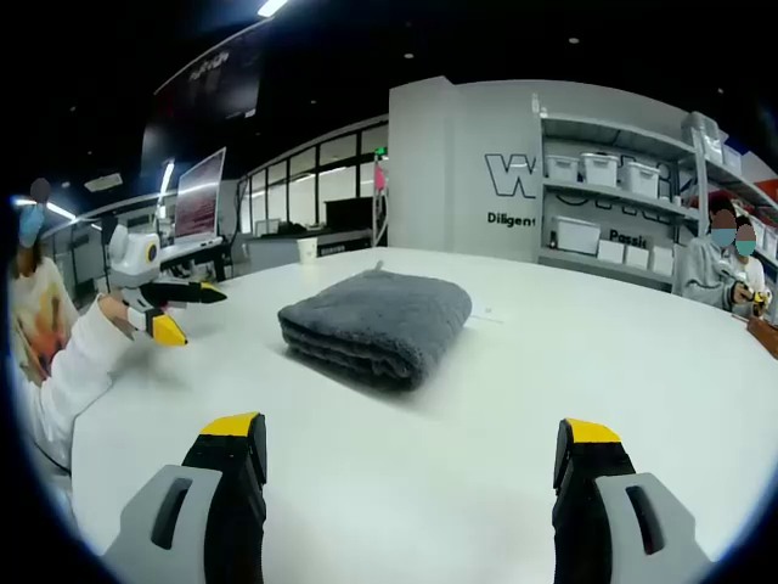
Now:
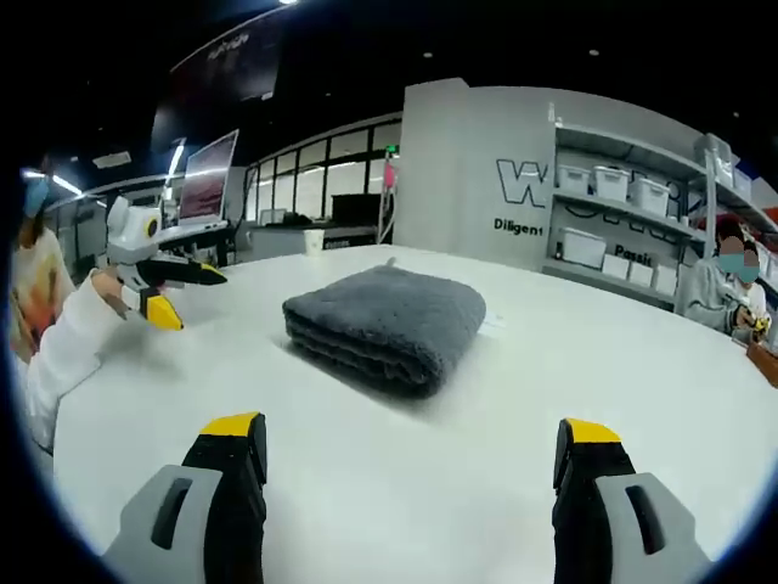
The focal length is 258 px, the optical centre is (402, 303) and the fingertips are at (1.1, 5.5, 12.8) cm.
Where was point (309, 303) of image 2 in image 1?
[301, 310]
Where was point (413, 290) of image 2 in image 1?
[398, 291]
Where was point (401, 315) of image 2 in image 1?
[384, 316]
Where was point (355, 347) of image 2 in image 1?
[344, 348]
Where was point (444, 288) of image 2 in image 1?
[427, 287]
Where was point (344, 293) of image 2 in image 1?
[334, 299]
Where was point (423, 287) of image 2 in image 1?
[407, 288]
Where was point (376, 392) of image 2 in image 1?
[368, 389]
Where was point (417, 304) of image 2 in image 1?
[399, 305]
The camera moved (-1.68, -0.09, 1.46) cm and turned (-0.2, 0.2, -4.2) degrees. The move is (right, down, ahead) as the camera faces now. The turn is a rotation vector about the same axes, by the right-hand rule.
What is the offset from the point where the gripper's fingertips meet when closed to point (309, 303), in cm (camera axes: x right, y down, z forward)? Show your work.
Same point in image 1: (301, 310)
Lens distortion: small
With the camera's turn undone = (301, 310) rotated by (0.2, -0.2, 4.2) degrees = (300, 302)
Shift in x = 300 − 309 = -9 px, too small to triangulate
Depth ≈ 25.0 cm
Right of the camera ≈ -9.5 cm
Down from the camera ≈ 0.0 cm
Offset = (right, down, depth) − fingertips = (-9.5, 0.0, 25.0) − (1.1, 5.5, 12.8) = (-10.6, -5.5, 12.2) cm
Between the fingers? no
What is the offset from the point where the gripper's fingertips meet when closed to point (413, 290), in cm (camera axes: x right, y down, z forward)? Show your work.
Same point in image 1: (398, 291)
Lens distortion: small
With the camera's turn undone = (398, 291) rotated by (0.2, -0.2, 4.2) degrees = (398, 290)
Shift in x = 398 − 413 = -15 px
Pixels from centre = 398 − 402 = -4 px
Depth = (focal length × move right − pixels from centre × move ahead) ÷ shift = (258 × (-1.68) − (-4) × 1.46) ÷ (-15) = (-433.44 − (-5.84)) ÷ (-15) = -427.6 ÷ (-15) = 28.5 cm
Right of the camera = (x − centre x) × depth ÷ focal length = (413 − 402) × 28.5 ÷ 258 = 1.2 cm
Down from the camera = (y − centre y) × depth ÷ focal length = (290 − 303) × 28.5 ÷ 258 = -1.4 cm
Offset = (right, down, depth) − fingertips = (1.2, -1.4, 28.5) − (1.1, 5.5, 12.8) = (0.1, -6.9, 15.7) cm
Between the fingers? no
